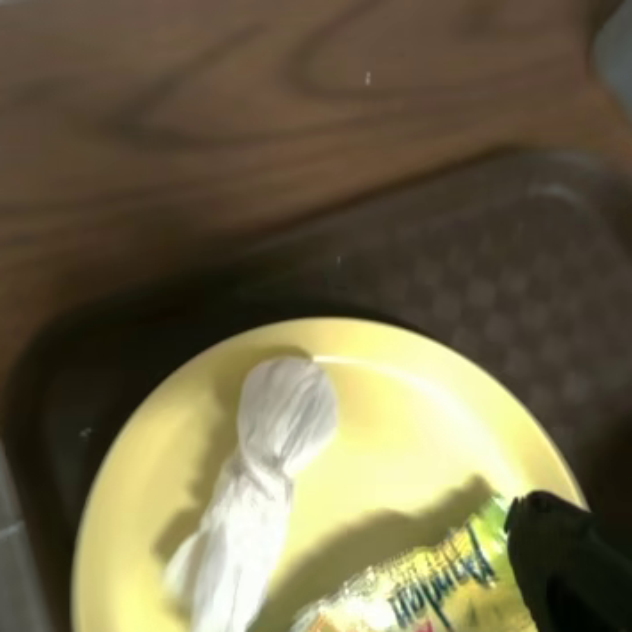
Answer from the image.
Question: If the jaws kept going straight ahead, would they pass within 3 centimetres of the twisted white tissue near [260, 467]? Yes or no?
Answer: No.

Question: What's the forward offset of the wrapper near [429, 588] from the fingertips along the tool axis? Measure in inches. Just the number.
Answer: 3.0

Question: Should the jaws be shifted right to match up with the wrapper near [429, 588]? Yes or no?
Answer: Yes.

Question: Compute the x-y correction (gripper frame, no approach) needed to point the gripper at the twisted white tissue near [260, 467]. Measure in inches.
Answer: right 0.3 / down 2.5

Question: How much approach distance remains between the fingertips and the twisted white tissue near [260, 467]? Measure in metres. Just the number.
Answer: 0.090

